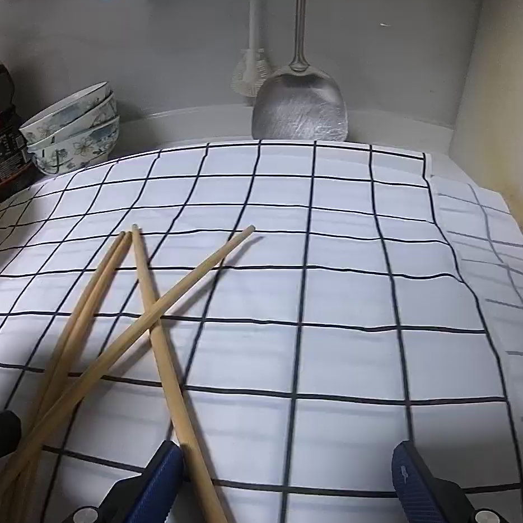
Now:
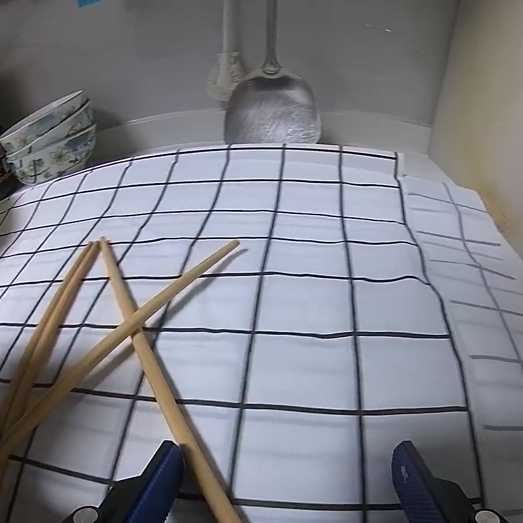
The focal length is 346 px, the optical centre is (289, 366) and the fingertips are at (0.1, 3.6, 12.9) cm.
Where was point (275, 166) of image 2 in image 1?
[307, 162]
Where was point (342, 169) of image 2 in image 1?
[372, 167]
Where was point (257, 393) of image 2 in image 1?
[308, 384]
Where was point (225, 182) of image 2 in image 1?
[257, 176]
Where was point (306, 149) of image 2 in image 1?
[337, 147]
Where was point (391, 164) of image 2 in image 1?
[419, 164]
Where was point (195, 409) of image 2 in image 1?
[244, 398]
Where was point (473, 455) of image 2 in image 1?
[513, 443]
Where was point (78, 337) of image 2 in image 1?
[116, 326]
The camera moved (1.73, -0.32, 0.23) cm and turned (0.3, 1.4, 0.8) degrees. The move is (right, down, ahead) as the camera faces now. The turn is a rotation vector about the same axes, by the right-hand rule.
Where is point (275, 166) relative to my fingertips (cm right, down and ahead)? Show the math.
Match in image 1: (307, 162)
Lens distortion: too large to triangulate
Depth by eye ~ 24.7 cm
Right of the camera ~ -1.1 cm
Down from the camera ~ -16.4 cm
From the fingertips = (right, down, depth) - fingertips = (-1.1, -16.4, 24.7) - (0.1, 3.6, 12.9) = (-1.2, -20.0, 11.8) cm
Would closing now pinch that exact spot? no
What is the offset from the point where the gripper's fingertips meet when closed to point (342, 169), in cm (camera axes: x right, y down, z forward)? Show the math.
Match in image 1: (372, 167)
Lens distortion: too large to triangulate
Depth by eye ~ 24.5 cm
Right of the camera ~ 4.3 cm
Down from the camera ~ -16.0 cm
From the fingertips = (right, down, depth) - fingertips = (4.3, -16.0, 24.5) - (0.1, 3.6, 12.9) = (4.2, -19.6, 11.6) cm
Would closing now pinch that exact spot? no
